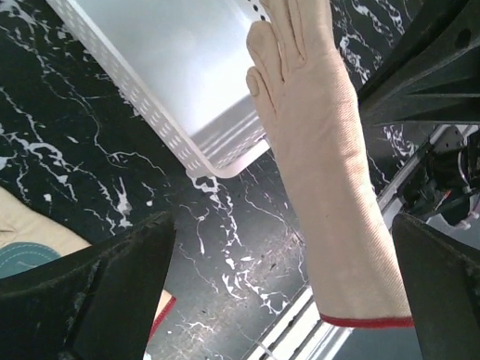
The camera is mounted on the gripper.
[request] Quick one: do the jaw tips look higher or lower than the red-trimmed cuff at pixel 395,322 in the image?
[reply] In the image, the jaw tips appear higher than the red-trimmed cuff at pixel 395,322.
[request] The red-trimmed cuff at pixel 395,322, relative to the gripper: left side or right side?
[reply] right
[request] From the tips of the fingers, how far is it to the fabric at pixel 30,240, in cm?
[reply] Estimated at 27.5 cm.
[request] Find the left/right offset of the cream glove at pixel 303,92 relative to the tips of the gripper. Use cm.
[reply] Should be 1.1 cm to the right.
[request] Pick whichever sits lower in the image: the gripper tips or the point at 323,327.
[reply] In the image, the point at 323,327 appears lower than the gripper tips.
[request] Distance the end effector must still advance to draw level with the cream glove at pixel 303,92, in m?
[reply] Roughly 0.098 m.
